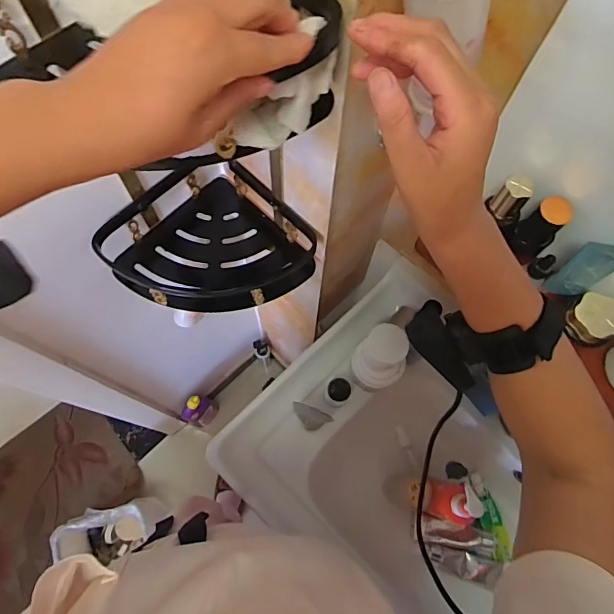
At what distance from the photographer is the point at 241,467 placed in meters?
0.699

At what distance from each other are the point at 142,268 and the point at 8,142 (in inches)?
17.28

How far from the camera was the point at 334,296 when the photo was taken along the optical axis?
0.867 m

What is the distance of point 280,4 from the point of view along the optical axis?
0.244 meters

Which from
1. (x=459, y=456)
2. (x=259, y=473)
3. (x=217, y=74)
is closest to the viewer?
(x=217, y=74)

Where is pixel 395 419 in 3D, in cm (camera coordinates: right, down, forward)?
(16.8, 21.5, 85.5)

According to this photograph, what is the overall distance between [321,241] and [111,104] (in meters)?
0.380

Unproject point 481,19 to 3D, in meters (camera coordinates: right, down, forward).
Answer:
(0.123, -0.203, 0.316)

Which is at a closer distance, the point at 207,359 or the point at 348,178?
the point at 348,178

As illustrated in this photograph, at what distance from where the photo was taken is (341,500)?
830mm

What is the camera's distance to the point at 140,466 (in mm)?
1401

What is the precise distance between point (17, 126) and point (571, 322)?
51.4cm

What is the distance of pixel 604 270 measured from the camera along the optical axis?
0.454m

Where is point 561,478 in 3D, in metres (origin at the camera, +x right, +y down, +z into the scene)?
(0.185, 0.125, 0.325)

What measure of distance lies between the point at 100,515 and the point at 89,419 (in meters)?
0.397

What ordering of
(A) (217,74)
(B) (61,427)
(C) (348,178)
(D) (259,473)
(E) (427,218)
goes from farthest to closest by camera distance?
(B) (61,427) > (D) (259,473) > (C) (348,178) > (E) (427,218) > (A) (217,74)

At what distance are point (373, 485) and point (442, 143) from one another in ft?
2.357

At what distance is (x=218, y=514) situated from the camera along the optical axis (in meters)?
0.987

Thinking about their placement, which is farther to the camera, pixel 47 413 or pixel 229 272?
pixel 47 413

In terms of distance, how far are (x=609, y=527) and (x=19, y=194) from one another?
406 millimetres

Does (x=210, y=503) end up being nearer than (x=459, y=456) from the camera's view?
No

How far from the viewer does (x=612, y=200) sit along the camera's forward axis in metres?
0.416

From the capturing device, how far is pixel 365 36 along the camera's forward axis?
0.814 feet
